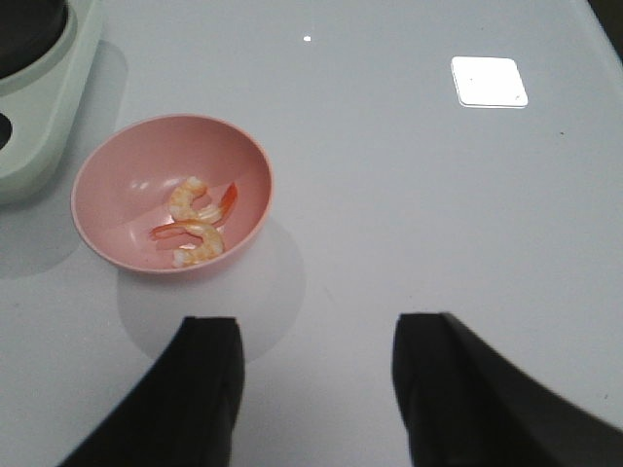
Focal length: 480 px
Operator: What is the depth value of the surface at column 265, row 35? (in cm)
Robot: 51.0 cm
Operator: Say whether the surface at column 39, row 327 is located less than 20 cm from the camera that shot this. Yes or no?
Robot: no
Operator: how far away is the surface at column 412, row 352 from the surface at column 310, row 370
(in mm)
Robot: 244 mm
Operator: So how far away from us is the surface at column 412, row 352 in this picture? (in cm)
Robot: 9.3 cm
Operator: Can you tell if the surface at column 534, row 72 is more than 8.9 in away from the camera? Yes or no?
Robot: yes
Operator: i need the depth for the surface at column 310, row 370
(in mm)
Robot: 325 mm
